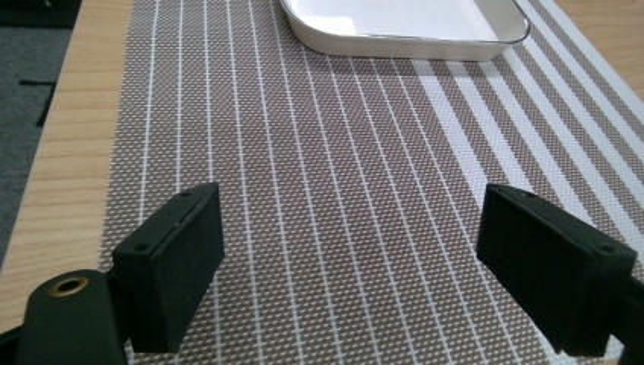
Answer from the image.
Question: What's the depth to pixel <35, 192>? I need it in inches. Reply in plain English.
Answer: Looking through the camera, pixel <35, 192> is about 4.7 inches away.

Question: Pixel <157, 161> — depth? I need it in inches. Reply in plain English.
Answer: The distance from the camera to pixel <157, 161> is 5.3 inches.

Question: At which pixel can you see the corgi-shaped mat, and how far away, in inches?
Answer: I can't tell, because I don't see any corgi-shaped mat.

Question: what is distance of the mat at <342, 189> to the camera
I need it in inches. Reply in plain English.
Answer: The estimated depth of the mat at <342, 189> from the camera is 5.6 inches.

